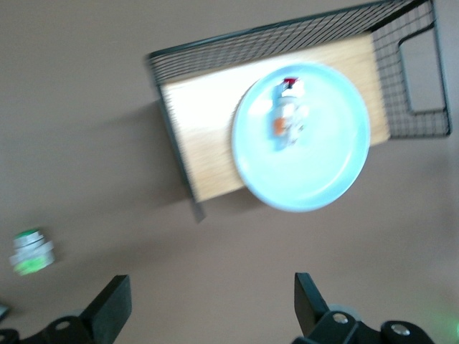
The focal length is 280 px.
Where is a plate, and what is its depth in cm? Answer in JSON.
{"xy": [326, 162], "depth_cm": 38.1}
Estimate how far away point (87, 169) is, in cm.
46.7
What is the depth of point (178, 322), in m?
0.535
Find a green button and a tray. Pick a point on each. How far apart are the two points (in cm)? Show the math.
Green button: at (31, 252), depth: about 43.8 cm
Tray: at (204, 121), depth: about 34.4 cm
Offset across the image: about 34.3 cm
Depth offset = 43.8 - 34.4 = 9.4 cm
Straight-line distance = sqrt(offset across the image^2 + depth offset^2) = sqrt(34.3^2 + 9.4^2) = 35.6 cm
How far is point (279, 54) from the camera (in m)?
0.356
